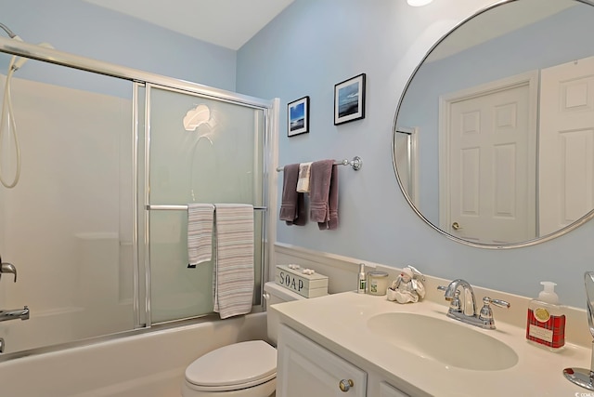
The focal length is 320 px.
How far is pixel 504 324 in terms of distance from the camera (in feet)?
3.24

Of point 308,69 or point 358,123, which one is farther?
point 308,69

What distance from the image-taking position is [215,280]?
1.91 meters

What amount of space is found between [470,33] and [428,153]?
43 centimetres

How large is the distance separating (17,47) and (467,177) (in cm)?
194

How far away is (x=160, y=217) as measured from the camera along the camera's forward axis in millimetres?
1796

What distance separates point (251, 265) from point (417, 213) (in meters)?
1.13

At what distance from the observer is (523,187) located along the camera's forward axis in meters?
0.98

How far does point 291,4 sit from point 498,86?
1.54 meters

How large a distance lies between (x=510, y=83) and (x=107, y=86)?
7.64 feet

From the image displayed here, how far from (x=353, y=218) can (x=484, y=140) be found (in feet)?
2.17

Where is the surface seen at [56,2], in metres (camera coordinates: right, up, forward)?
(-1.56, 1.27, 2.07)

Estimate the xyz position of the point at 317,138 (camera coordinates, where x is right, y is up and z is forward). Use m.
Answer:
(0.12, 0.34, 1.80)

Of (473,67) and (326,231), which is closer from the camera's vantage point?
(473,67)

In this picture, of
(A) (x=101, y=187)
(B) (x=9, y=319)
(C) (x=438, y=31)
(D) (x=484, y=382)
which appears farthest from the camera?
(A) (x=101, y=187)

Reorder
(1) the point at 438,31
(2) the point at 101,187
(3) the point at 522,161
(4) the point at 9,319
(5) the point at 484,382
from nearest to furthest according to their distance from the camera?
(5) the point at 484,382
(3) the point at 522,161
(1) the point at 438,31
(4) the point at 9,319
(2) the point at 101,187

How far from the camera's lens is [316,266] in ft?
5.73

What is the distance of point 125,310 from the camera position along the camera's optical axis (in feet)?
6.48

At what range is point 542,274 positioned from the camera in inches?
36.7

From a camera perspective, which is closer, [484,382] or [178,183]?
[484,382]

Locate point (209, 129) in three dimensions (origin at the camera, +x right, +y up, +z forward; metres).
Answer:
(-0.53, 0.42, 1.95)

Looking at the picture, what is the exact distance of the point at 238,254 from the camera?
77.1 inches

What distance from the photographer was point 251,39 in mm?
2547
